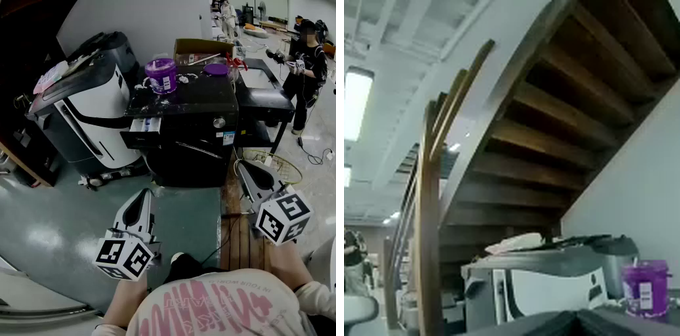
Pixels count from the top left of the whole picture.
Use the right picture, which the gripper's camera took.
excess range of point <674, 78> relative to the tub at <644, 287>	3.5 feet
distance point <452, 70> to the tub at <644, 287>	5.9 feet
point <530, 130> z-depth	5.5 feet
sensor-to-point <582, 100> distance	5.4 feet
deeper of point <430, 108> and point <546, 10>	point <430, 108>
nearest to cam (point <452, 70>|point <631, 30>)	point <631, 30>
